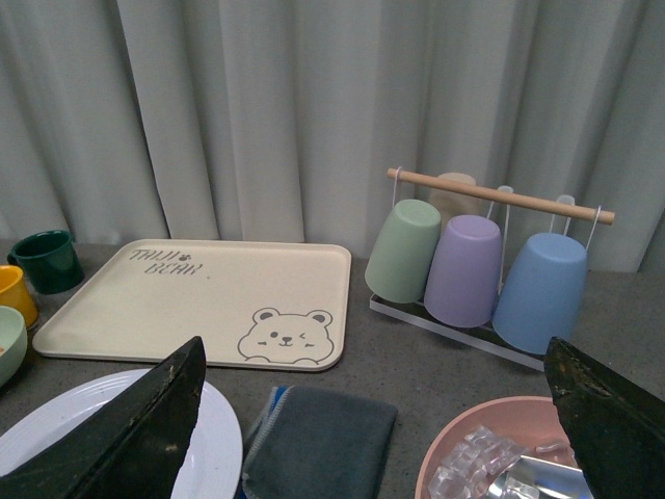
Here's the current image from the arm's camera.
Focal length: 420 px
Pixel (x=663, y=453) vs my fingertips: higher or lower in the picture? lower
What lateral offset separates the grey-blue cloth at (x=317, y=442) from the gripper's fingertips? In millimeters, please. 23 to the left
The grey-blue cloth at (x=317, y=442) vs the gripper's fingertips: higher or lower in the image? lower
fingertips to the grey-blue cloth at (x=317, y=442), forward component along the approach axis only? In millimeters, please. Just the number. 161
